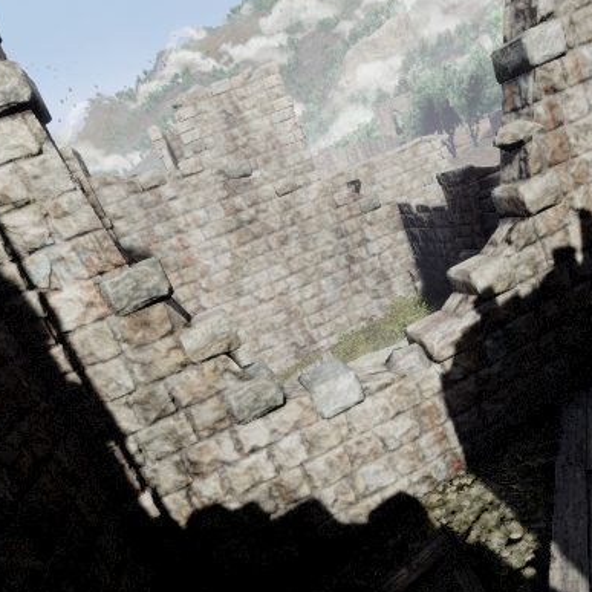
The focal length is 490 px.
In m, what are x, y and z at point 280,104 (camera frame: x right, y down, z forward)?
(-0.48, -7.35, 19.79)

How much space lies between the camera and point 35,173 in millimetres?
5820

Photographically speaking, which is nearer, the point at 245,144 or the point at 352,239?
the point at 352,239

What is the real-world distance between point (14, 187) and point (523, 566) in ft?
23.4

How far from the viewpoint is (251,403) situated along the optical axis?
639cm

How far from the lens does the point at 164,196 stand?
14.9m

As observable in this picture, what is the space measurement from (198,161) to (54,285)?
9.84 metres

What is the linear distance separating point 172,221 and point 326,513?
10548 mm

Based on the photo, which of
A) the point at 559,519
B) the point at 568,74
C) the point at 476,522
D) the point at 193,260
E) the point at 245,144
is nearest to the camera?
the point at 559,519

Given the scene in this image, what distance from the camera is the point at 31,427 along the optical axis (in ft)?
15.7

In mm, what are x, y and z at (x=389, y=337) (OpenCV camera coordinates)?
(2846, 1276, 14433)

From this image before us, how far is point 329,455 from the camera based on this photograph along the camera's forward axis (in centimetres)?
674

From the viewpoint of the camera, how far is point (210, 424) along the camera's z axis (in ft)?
20.9

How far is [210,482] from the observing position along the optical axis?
6.44m

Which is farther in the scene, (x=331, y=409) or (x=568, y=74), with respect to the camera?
(x=568, y=74)

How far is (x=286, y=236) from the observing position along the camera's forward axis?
15720 mm

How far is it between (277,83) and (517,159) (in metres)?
14.3

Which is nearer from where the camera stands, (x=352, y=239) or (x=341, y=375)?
(x=341, y=375)

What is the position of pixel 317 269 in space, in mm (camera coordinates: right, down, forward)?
(763, -792, 16011)

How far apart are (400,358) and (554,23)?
522cm

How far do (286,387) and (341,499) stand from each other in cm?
179

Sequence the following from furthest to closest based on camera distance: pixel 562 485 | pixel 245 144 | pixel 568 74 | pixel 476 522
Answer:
pixel 245 144 > pixel 568 74 > pixel 476 522 > pixel 562 485

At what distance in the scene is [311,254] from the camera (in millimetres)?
15934
